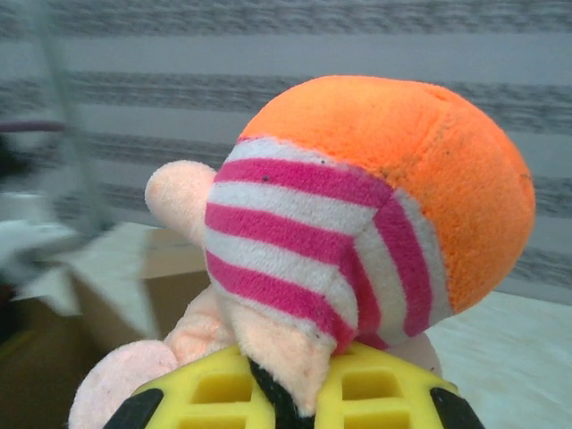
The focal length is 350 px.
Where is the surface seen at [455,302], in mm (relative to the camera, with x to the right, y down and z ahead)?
(40, 20, 82)

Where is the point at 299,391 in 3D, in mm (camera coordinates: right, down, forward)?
(2, 31, 63)

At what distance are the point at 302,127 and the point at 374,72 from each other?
1.841 ft

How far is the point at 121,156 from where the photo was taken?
2.771 feet

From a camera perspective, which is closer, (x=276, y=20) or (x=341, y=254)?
(x=341, y=254)

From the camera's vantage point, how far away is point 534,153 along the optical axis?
0.542 meters

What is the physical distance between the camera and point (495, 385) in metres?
0.494

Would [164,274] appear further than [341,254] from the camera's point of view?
Yes

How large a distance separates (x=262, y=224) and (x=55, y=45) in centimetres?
92.3

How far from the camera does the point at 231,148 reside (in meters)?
0.730

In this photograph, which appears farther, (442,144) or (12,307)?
(12,307)

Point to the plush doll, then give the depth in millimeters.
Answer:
(358, 206), 68 millimeters

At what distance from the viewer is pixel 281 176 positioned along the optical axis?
72mm

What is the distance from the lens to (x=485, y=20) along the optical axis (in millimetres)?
488

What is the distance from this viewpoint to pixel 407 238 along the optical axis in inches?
2.77

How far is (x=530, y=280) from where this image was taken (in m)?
0.635

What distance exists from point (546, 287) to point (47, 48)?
1.099 metres

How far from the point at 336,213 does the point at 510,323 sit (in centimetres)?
67.0
